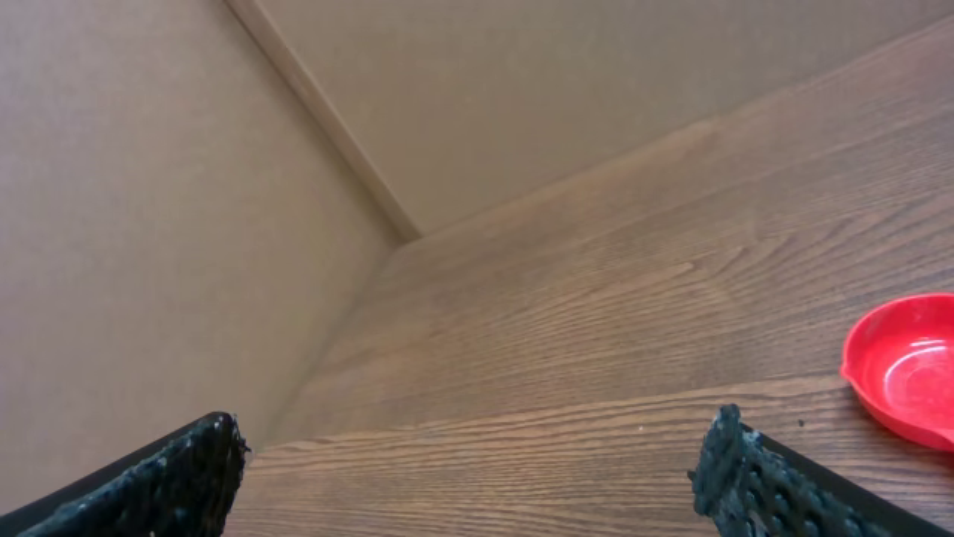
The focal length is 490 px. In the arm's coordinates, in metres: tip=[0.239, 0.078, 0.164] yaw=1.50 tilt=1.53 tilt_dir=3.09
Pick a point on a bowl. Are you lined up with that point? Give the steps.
Bowl: at (899, 343)
Spot straight below the gripper: below the image
Offset right in the image ≈ 0.134 m
Offset up in the image ≈ 0.111 m
Image right, in the arm's axes = (cos(yaw), sin(yaw)) = (cos(1.50), sin(1.50)) = (0.071, 0.997)
Image up, in the arm's axes = (-sin(yaw), cos(yaw)) = (-0.997, 0.071)
Move = offset right * image right + offset up * image up = 0.134 * (0.071, 0.997) + 0.111 * (-0.997, 0.071) = (-0.101, 0.141) m
New position = tip + move = (0.239, 0.078) + (-0.101, 0.141) = (0.138, 0.219) m
Distance to move = sqrt((-0.101)^2 + 0.141^2) = 0.173 m
Lined up (within 0.02 m)? 0.173 >= 0.02, so no
